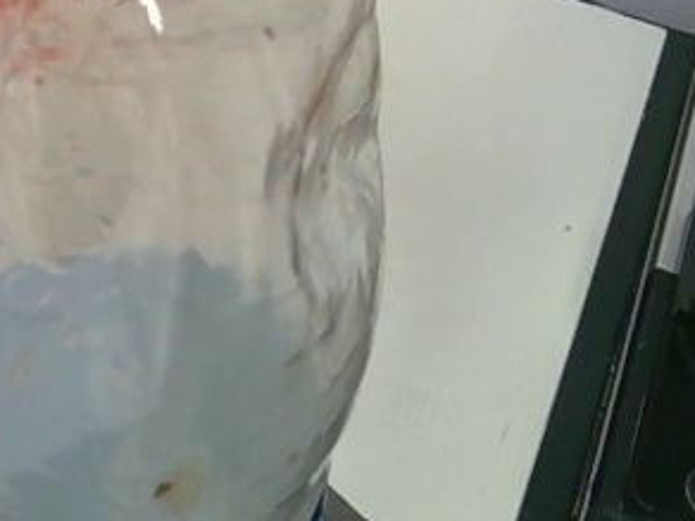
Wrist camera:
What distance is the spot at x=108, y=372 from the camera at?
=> 77 millimetres.
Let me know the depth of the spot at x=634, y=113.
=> 631 millimetres.
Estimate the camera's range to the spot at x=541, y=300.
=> 522 millimetres.
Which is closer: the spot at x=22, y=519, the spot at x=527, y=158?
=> The spot at x=22, y=519.
